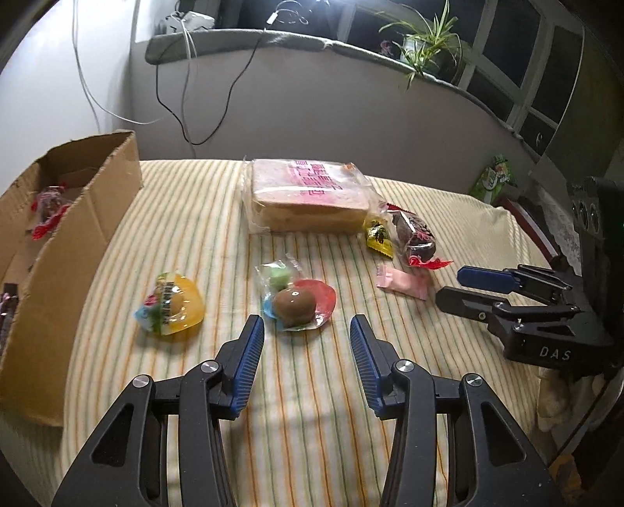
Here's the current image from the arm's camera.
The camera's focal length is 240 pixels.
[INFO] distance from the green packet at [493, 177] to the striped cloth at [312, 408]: 983 mm
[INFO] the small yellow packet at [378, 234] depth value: 214 mm
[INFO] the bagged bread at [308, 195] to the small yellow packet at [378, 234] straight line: 75 mm
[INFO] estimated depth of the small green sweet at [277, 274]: 158 mm
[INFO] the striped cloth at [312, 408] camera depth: 114 mm
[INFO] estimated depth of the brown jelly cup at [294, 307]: 147 mm
